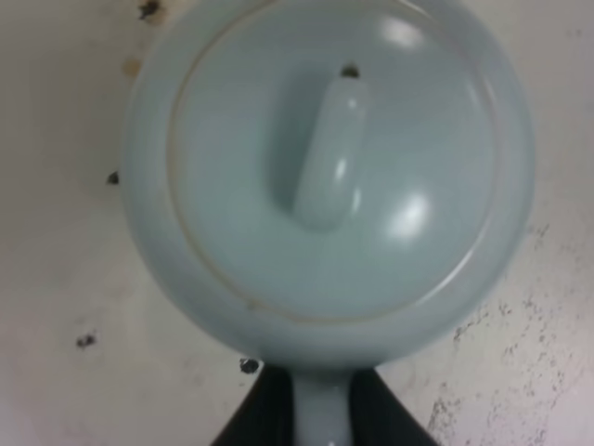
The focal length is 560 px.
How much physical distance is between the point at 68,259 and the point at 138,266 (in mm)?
35

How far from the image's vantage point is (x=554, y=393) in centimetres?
28.8

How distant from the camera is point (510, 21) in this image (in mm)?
273

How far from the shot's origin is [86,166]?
28.2 cm

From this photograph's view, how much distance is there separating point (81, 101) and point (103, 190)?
4.4cm

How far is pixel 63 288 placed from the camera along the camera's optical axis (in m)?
0.286

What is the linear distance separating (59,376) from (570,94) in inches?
11.35

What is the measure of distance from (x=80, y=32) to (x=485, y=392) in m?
0.270

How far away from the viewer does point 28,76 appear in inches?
11.02

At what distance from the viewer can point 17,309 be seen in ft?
0.942

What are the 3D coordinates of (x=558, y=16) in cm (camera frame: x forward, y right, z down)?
(27.3, 12.6, -9.8)

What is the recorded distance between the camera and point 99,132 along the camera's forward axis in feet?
0.920

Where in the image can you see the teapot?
(329, 171)

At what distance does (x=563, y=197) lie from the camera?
0.278 meters

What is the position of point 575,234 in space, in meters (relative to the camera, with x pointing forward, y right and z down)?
(0.279, 0.137, 0.006)
